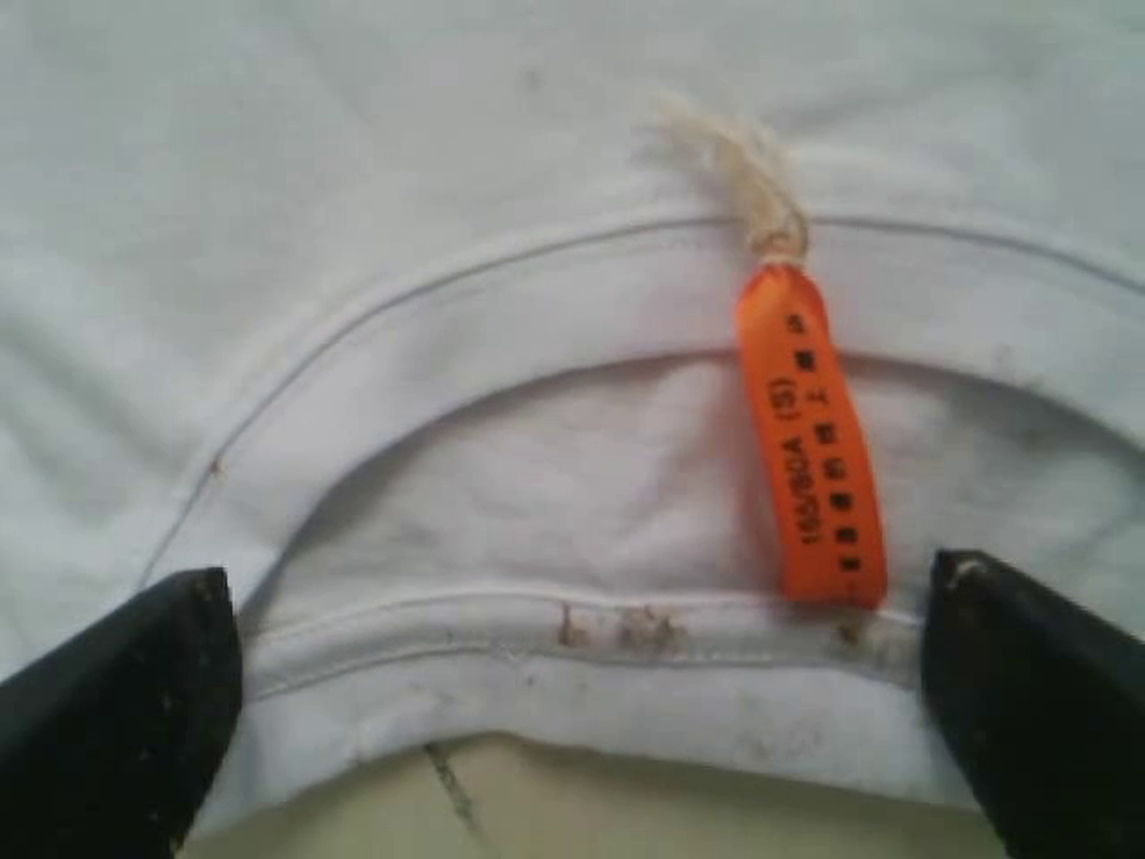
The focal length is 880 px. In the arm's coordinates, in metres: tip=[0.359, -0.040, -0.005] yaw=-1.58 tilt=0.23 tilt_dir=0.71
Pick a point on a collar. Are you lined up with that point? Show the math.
Collar: pixel (539, 357)
Where the gripper would land: (593, 588)
Error right in the image ≈ -0.008 m
Error up in the image ≈ 0.034 m
Image right, in the arm's axes = (cos(yaw), sin(yaw)) = (cos(-1.58), sin(-1.58)) = (-0.009, -1.000)
Image up, in the arm's axes = (-sin(yaw), cos(yaw)) = (1.000, -0.009)
Move = error right × image right + error up × image up = -0.008 × (-0.009, -1.000) + 0.034 × (1.000, -0.009) = (0.034, 0.008) m
Target = tip + move = (0.359, -0.040) + (0.034, 0.008) = (0.393, -0.032) m
Length of the move = √(0.034² + 0.008²) = 0.035 m
Lined up (within 0.02 m)? 0.035 ≥ 0.02, so no
